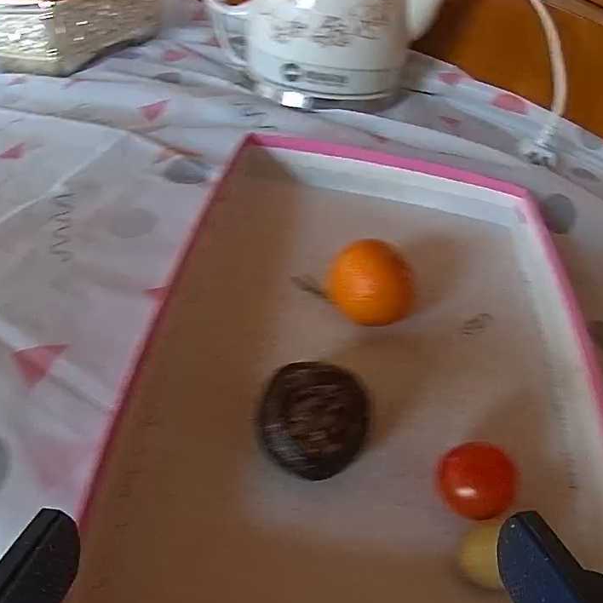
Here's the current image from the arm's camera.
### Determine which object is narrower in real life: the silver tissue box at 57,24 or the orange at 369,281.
The orange

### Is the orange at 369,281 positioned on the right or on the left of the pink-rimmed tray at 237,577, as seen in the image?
Right

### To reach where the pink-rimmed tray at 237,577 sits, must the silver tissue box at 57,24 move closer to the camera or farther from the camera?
Closer

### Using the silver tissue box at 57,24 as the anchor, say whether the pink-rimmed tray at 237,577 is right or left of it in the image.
Right

